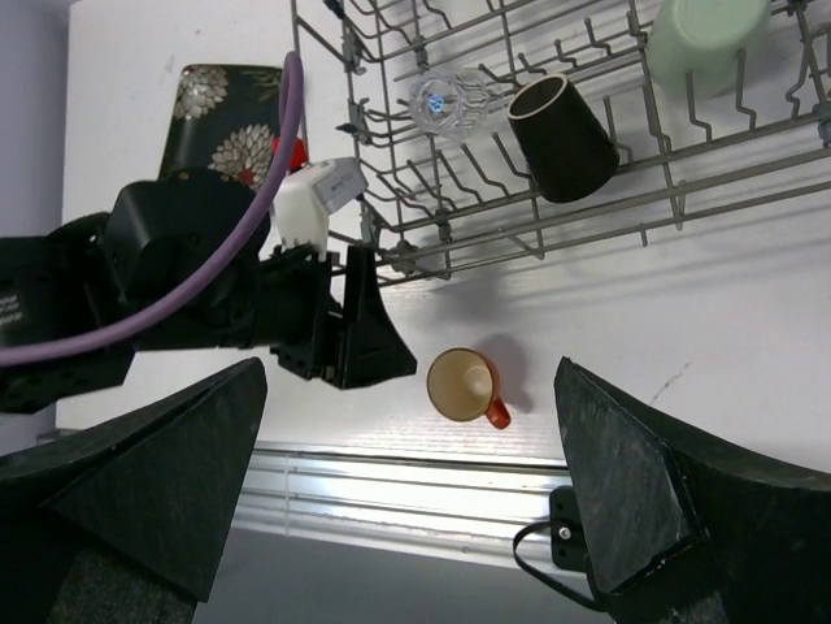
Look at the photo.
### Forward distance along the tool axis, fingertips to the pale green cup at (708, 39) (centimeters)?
25.4 centimeters

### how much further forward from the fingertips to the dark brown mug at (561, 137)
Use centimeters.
25.1 centimeters

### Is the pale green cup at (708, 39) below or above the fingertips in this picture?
Above

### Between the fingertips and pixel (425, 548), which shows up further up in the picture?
The fingertips

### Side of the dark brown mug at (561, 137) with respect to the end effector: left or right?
Right

